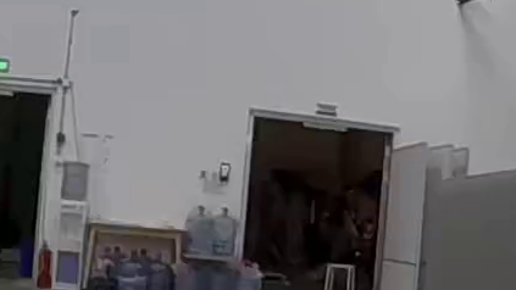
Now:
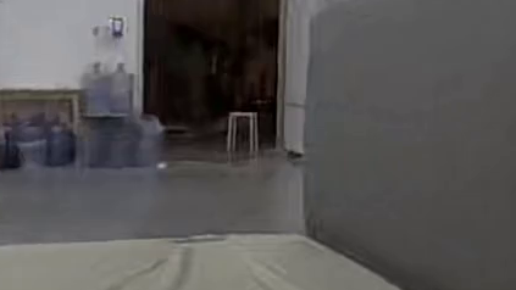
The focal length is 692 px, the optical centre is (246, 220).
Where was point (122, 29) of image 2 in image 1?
[229, 175]
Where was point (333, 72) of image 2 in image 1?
[457, 253]
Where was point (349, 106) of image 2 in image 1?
[471, 287]
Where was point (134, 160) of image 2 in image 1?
out of view
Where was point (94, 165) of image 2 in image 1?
out of view
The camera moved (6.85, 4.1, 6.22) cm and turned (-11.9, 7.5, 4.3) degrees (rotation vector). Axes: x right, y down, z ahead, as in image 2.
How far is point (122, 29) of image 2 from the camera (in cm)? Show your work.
Same point in image 1: (229, 175)
Lens distortion: too large to triangulate
Depth by eye: about 697.2 cm
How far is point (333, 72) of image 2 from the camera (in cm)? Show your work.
Same point in image 1: (457, 253)
Lens distortion: too large to triangulate
Depth by eye: about 130.2 cm
